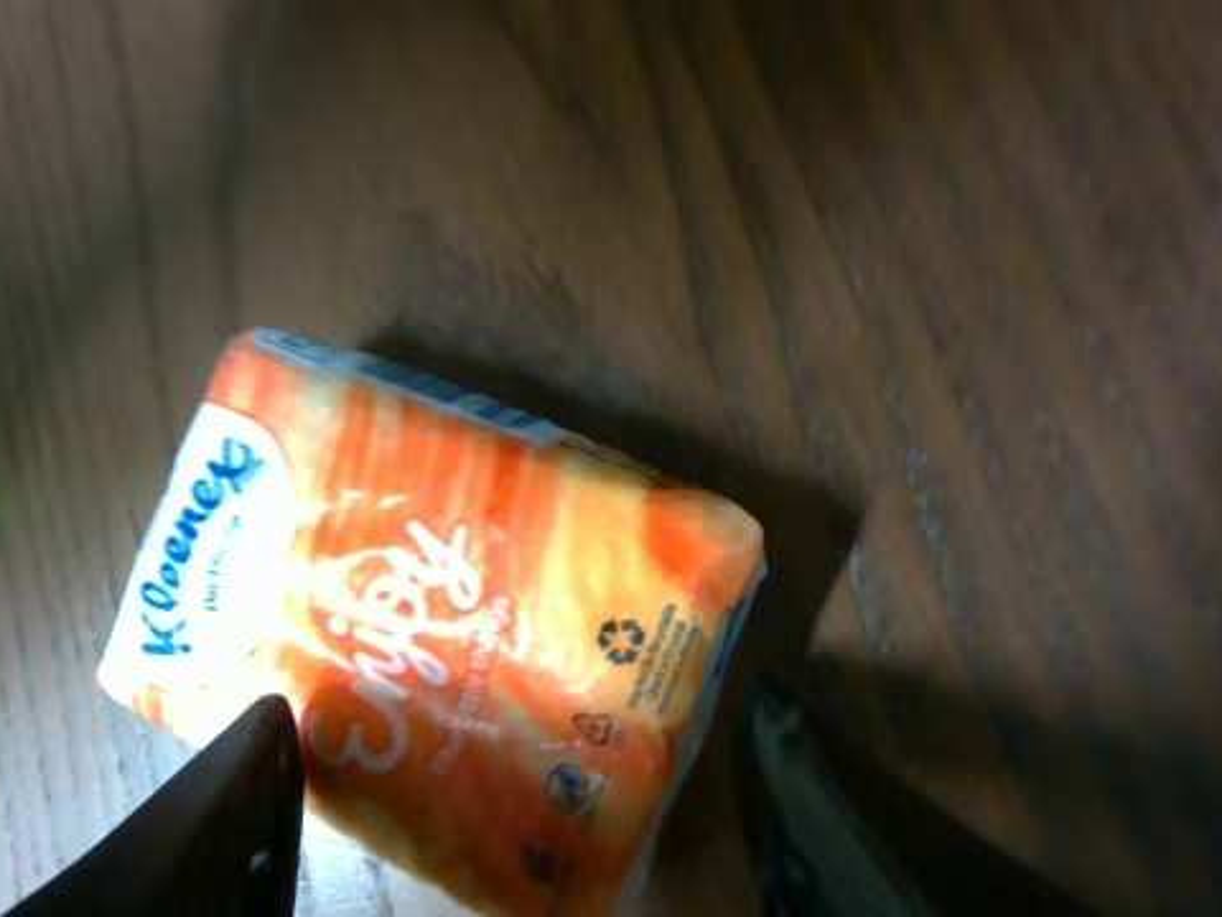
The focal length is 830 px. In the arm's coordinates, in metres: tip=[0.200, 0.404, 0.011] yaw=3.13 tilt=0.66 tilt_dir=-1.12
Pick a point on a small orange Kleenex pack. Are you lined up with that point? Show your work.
Small orange Kleenex pack: pixel (423, 569)
Spot straight below the gripper: (489, 758)
Error right in the picture ≈ -0.006 m
Error up in the picture ≈ 0.022 m
Picture right, in the arm's axes = (cos(yaw), sin(yaw)) = (cos(3.13), sin(3.13)) = (-1.000, 0.012)
Picture up, in the arm's axes = (-sin(yaw), cos(yaw)) = (-0.012, -1.000)
Move = error right × picture right + error up × picture up = -0.006 × (-1.000, 0.012) + 0.022 × (-0.012, -1.000) = (0.006, -0.022) m
Target = tip + move = (0.200, 0.404) + (0.006, -0.022) = (0.206, 0.382) m
Length of the move = √(0.006² + (-0.022)²) = 0.023 m
Lined up (within 0.02 m)? 0.023 ≥ 0.02, so no
